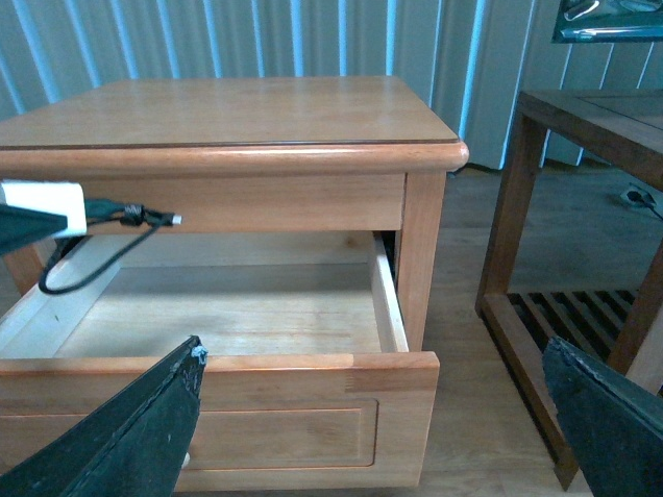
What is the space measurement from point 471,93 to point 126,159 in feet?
4.691

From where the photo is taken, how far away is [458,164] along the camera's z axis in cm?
37.2

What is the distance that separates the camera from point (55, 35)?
1.334 m

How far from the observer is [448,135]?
37.9cm

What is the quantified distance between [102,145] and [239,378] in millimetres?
248

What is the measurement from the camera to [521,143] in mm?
705

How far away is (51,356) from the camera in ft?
1.367

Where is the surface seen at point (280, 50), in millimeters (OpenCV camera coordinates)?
(-170, -665, 1395)

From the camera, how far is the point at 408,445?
309mm

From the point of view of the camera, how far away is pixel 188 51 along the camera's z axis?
1.371 metres

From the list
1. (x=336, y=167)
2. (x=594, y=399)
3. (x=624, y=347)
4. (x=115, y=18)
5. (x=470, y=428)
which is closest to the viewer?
(x=594, y=399)

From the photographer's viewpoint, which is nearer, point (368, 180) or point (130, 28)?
point (368, 180)

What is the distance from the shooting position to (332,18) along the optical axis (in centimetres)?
135.0

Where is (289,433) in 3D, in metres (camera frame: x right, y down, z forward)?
(-0.031, 0.135, 0.300)

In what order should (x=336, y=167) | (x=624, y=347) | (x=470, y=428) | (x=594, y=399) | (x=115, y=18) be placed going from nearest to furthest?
1. (x=594, y=399)
2. (x=336, y=167)
3. (x=624, y=347)
4. (x=470, y=428)
5. (x=115, y=18)

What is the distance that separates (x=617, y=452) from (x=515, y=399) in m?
0.736

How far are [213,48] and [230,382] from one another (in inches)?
54.21

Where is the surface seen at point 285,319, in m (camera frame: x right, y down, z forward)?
(-0.052, 0.080, 0.466)

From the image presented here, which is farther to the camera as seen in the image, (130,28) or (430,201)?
(130,28)

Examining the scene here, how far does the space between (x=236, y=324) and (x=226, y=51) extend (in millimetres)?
1210

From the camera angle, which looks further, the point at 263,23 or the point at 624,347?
the point at 263,23

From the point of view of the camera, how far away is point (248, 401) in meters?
0.282

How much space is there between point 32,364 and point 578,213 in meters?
1.473
